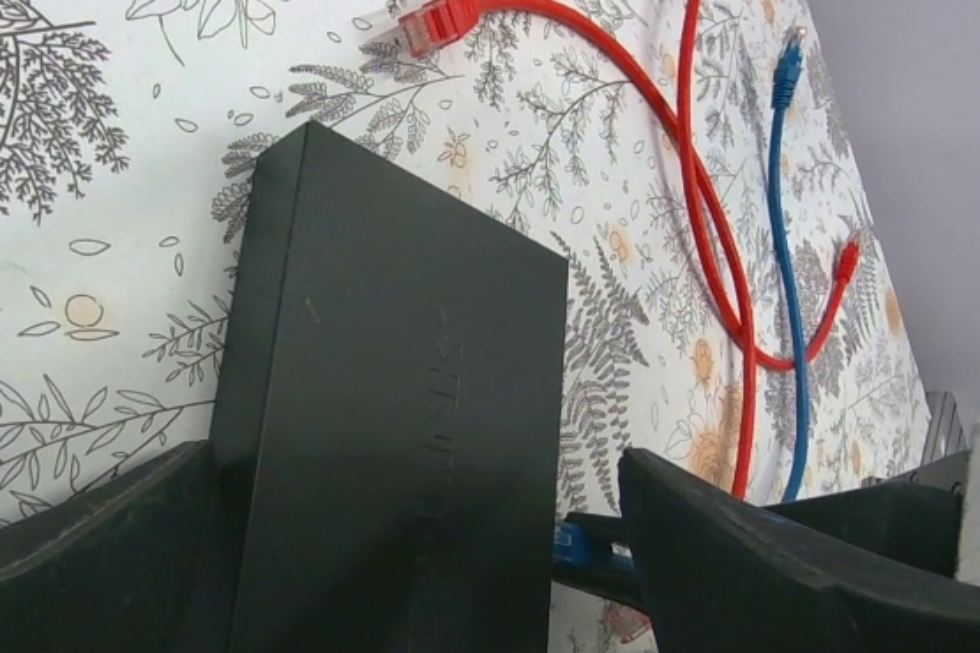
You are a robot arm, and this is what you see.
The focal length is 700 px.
- How far forward must the end effector still travel before its fingertips draw level with the red plug @ column 442, row 22 in inches? Reply in plain English.
- The forward distance from the fingertips along the gripper's pointing direction to the red plug @ column 442, row 22 is 5.1 in.
